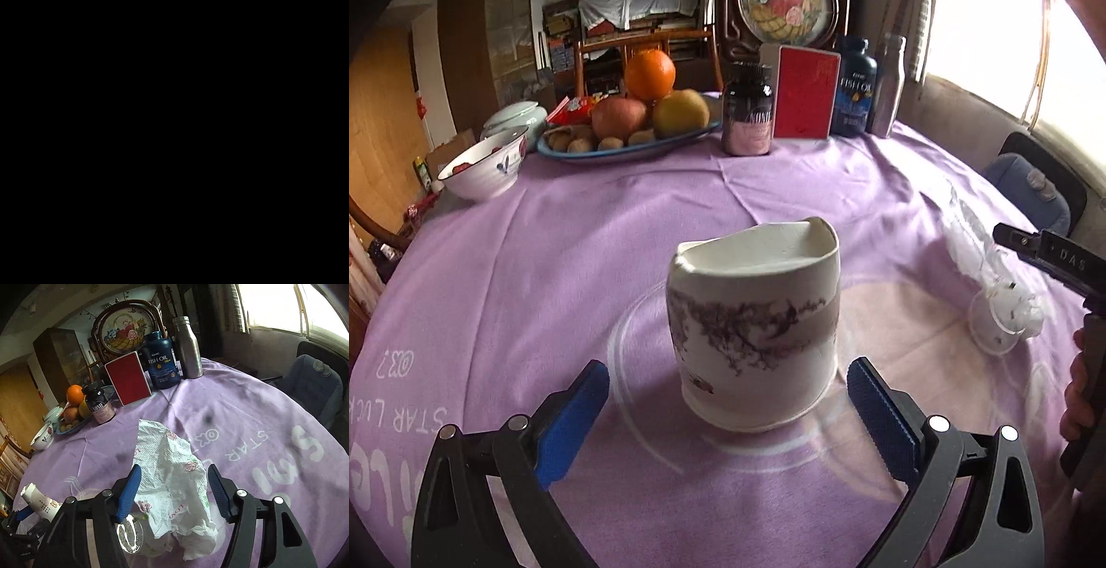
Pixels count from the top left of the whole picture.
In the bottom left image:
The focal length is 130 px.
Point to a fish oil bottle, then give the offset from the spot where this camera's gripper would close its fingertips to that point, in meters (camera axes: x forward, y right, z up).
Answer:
(162,360), offset (0.209, -0.037, 0.240)

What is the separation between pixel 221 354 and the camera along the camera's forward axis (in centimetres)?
139.7

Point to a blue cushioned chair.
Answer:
[314, 386]

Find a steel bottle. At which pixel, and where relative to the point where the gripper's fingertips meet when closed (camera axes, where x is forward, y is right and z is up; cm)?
(188, 349), offset (23.0, 4.0, 29.6)

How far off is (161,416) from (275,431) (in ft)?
0.731

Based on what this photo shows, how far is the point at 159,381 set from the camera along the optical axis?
381mm

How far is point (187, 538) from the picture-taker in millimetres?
108

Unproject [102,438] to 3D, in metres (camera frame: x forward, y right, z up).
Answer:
(0.284, -0.172, -0.012)

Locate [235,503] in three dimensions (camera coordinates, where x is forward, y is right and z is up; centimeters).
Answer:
(6.8, 3.6, -4.3)

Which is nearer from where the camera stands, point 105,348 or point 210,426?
point 210,426

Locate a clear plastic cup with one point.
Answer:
(139,537)

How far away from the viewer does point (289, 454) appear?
0.451 ft

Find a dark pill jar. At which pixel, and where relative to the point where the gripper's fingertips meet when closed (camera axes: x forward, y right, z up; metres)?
(100, 406), offset (0.179, -0.197, 0.106)

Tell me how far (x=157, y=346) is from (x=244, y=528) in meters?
0.403

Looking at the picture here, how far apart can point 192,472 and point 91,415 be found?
1.258ft

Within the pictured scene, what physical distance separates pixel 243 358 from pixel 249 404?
1.254 m

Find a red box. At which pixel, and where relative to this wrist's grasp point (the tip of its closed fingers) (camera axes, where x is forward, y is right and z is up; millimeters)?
(127, 377), offset (207, -134, 190)

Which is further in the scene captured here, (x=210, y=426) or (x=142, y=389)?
(x=142, y=389)

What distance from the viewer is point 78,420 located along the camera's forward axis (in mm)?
362

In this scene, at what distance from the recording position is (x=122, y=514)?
0.065 m

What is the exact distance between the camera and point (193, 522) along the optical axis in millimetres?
106

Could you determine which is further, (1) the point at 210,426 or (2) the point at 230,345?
(2) the point at 230,345

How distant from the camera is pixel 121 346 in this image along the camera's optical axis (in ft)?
1.265
